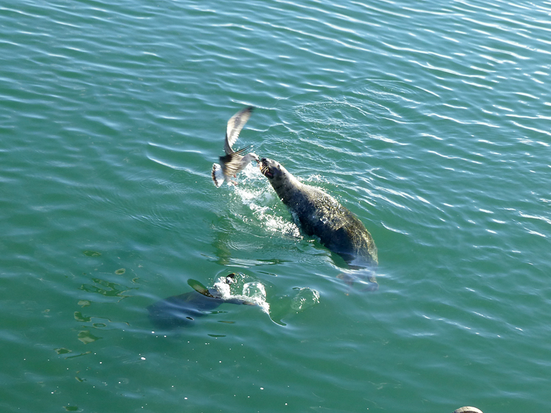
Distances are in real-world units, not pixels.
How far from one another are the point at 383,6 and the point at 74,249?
47.1ft

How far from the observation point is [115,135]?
11.5 meters

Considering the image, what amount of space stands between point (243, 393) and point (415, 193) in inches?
227

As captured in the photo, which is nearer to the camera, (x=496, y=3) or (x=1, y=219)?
(x=1, y=219)

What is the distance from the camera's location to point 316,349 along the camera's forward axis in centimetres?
759

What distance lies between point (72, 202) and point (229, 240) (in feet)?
8.88

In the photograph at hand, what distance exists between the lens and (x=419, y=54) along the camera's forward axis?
16399 mm

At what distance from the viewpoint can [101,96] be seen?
1255 cm

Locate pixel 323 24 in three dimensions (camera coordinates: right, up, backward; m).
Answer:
(1.44, 5.45, -17.43)

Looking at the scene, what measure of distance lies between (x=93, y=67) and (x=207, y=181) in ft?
16.0

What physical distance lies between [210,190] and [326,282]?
3003 millimetres

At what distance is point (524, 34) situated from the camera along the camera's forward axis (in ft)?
59.8

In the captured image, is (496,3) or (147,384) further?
(496,3)

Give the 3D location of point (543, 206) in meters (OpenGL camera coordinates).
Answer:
(5.10, 0.00, -11.05)

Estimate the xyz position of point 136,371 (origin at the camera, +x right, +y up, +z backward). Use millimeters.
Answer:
(-1668, -1971, -6960)

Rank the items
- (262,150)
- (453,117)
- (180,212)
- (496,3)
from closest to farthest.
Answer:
(180,212)
(262,150)
(453,117)
(496,3)

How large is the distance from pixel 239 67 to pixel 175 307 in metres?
8.29

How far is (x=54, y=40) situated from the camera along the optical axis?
14.2 meters

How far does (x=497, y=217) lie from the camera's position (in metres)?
10.7

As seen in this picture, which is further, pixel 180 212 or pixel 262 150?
pixel 262 150

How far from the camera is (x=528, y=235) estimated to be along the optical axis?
10.3 metres

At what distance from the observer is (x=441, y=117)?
13719mm

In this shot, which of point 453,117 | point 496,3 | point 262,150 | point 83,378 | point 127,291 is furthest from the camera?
point 496,3
